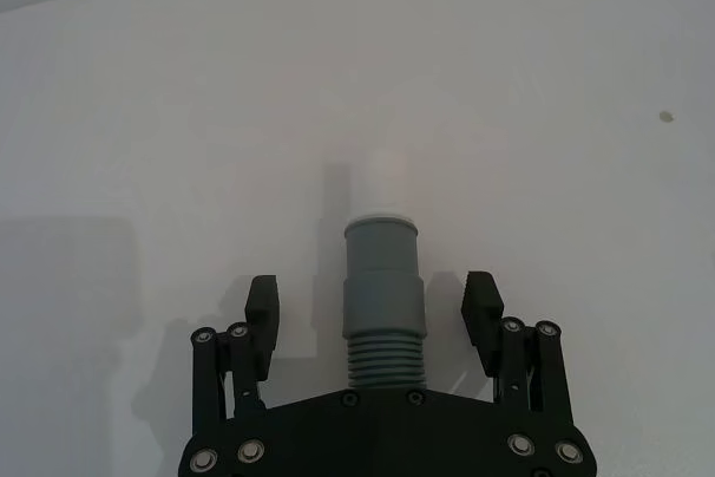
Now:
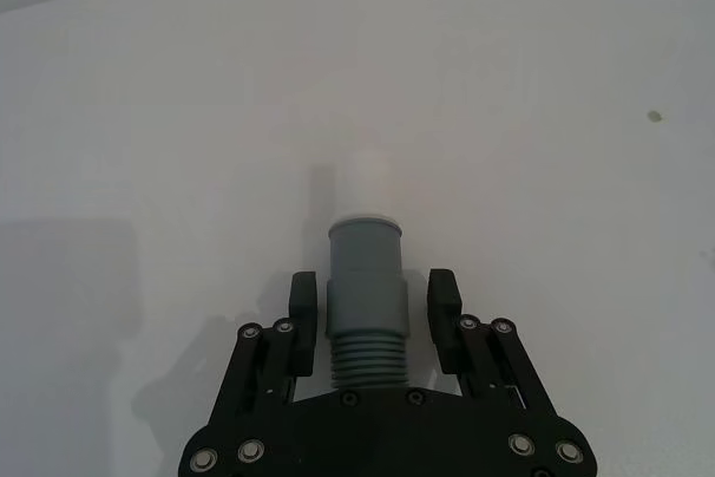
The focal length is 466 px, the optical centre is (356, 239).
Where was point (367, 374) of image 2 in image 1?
[379, 373]
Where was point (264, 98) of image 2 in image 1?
[273, 101]
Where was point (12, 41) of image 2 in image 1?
[24, 46]
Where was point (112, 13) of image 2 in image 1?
[122, 18]
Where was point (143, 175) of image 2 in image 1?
[154, 177]
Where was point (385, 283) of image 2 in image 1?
[396, 283]
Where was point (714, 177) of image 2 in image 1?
out of view
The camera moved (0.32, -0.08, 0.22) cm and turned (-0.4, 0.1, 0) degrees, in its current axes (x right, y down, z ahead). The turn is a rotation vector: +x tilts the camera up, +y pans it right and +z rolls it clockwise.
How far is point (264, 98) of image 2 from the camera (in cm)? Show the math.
Match in image 1: (273, 101)
Lens distortion: small
With the camera's turn undone = (273, 101) rotated by (0.4, -0.1, 0) degrees = (272, 97)
Parallax in x = 272 - 264 = 8 px, too small to triangulate
Depth by eye ≈ 21.1 cm
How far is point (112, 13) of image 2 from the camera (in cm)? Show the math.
Match in image 1: (122, 18)
Lens distortion: small
With the camera's turn undone = (122, 18) rotated by (0.4, -0.1, 0) degrees = (120, 14)
Parallax in x = 120 - 112 = 8 px, too small to triangulate
Depth by eye ≈ 24.2 cm
